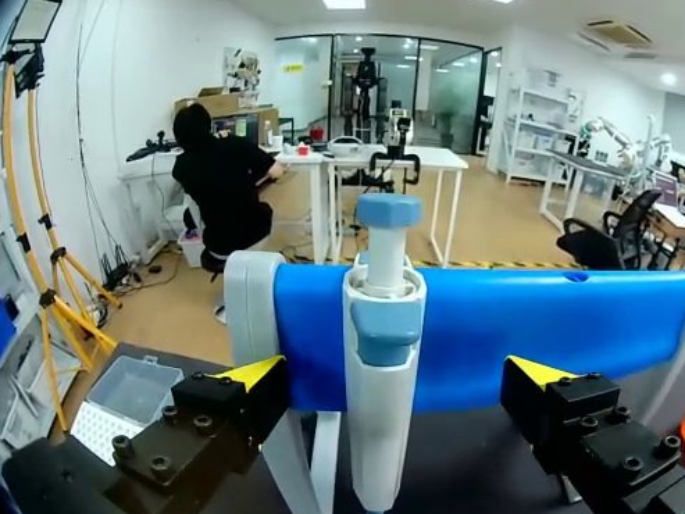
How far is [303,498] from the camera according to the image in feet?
0.491

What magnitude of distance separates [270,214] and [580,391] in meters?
1.472

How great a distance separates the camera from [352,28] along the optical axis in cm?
418.8

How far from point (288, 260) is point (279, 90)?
443.6 cm

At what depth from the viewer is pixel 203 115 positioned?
116.4cm

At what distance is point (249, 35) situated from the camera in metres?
3.450

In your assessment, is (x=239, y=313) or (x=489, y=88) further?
(x=489, y=88)

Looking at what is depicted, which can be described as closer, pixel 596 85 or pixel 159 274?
pixel 159 274

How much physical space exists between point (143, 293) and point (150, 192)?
96.9 centimetres

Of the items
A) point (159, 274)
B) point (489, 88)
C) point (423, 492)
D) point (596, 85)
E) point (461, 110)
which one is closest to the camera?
point (423, 492)

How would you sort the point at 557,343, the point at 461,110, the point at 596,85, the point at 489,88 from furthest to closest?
the point at 461,110, the point at 489,88, the point at 596,85, the point at 557,343

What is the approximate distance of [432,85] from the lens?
15.197 feet

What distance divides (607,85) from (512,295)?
5.533 meters

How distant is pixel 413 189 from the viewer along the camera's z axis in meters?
3.258

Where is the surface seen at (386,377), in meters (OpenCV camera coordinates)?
(0.012, 0.034, 0.078)

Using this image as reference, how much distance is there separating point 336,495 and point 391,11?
5.407 meters

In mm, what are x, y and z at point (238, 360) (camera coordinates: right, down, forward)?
(-44, 42, 112)

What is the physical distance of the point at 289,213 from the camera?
2.752 meters

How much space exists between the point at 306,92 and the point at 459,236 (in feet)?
14.311

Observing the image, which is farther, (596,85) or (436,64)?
(436,64)

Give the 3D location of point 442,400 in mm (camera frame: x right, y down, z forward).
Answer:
(43, 66, 118)

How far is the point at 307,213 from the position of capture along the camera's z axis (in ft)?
9.010

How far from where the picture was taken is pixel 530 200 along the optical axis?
10.049 feet
